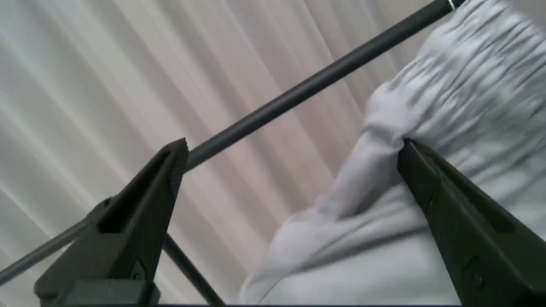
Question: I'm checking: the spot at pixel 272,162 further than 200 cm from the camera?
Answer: no

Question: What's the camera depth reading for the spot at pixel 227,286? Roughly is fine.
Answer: The camera is 126 cm from the spot at pixel 227,286.

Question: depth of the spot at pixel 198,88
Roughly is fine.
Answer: It's roughly 95 cm from the lens.

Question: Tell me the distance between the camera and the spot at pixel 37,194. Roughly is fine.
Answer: The spot at pixel 37,194 sits about 111 cm away.

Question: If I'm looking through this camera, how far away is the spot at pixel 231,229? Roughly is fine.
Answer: Its depth is about 116 cm.

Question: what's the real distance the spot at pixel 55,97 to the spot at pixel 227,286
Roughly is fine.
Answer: Around 102 cm.

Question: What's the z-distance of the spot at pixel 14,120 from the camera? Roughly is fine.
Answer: The spot at pixel 14,120 sits about 101 cm away.

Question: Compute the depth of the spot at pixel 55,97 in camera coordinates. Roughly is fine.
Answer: The camera is 97 cm from the spot at pixel 55,97.

